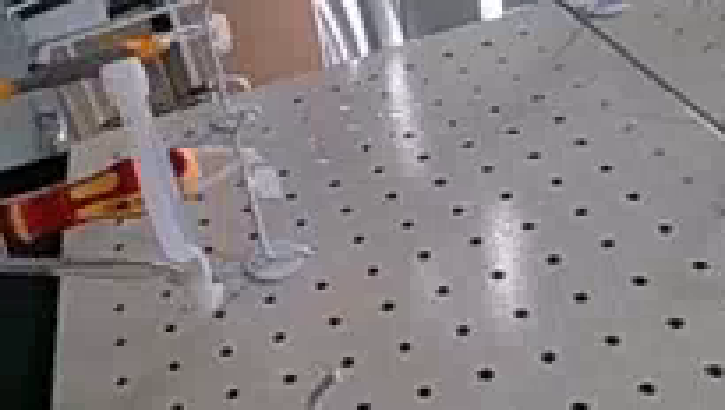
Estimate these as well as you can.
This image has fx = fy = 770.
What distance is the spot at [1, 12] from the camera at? 3964 mm.
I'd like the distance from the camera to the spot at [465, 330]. 386 mm.
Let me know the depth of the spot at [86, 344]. 408 mm.
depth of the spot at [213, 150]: 543 mm.
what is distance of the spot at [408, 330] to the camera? 387 mm.
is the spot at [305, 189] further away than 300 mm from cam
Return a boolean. True
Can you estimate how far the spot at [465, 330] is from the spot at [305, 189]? 154 mm.
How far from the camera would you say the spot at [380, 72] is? 594 mm.
